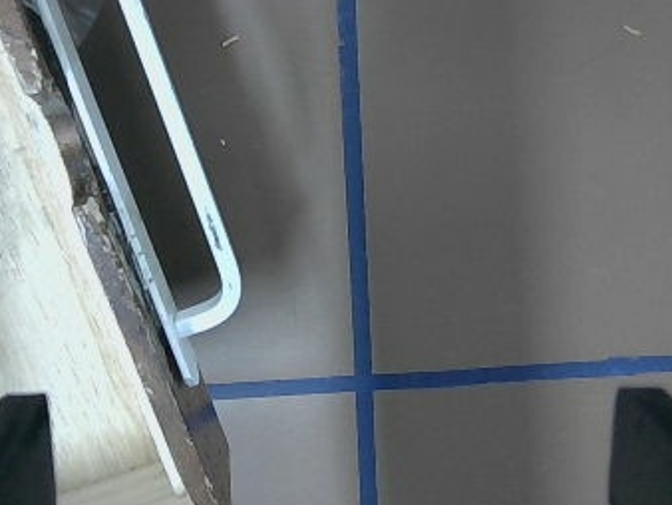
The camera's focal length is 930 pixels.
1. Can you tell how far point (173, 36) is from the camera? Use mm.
465 mm
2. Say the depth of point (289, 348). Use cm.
52.2 cm
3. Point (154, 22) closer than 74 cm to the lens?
yep
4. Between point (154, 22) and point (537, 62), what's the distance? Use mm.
198 mm
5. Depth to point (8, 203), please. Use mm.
364 mm
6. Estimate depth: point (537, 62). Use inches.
18.9 in
